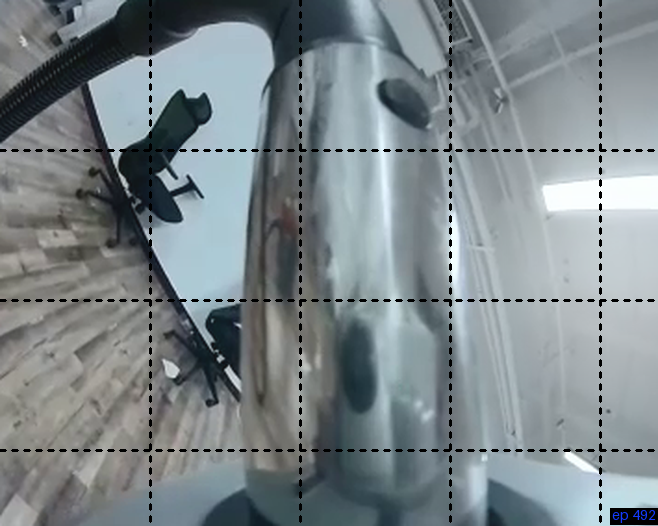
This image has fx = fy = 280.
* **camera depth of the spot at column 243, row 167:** 7.9ft
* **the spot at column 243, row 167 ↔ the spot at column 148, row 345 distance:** 5.3ft
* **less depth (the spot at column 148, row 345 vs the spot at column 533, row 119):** the spot at column 148, row 345
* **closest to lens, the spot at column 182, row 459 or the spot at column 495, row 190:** the spot at column 182, row 459
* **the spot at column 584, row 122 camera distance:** 5.4ft
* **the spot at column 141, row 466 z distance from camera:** 3.2ft
